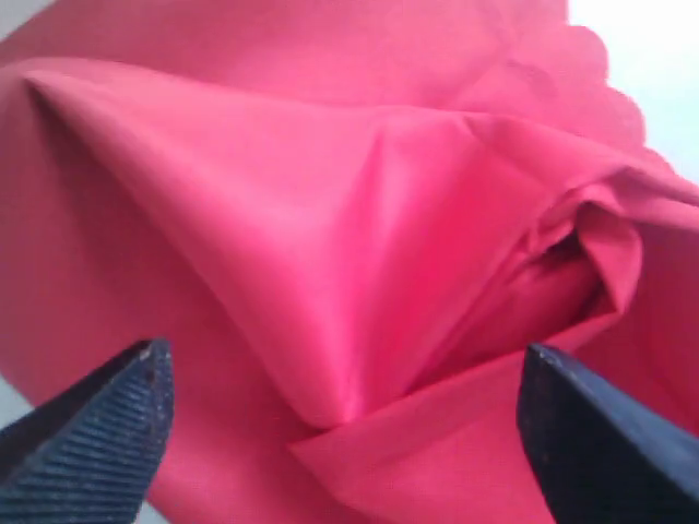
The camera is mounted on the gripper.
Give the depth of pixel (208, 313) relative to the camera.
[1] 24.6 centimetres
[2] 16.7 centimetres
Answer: [1]
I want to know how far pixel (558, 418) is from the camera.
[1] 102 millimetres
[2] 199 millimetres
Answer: [1]
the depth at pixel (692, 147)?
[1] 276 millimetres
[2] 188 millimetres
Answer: [1]
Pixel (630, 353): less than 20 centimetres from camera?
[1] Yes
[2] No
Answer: [2]
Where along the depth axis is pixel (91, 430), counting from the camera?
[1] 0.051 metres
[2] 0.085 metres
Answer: [2]
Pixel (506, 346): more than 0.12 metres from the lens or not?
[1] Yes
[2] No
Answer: [1]
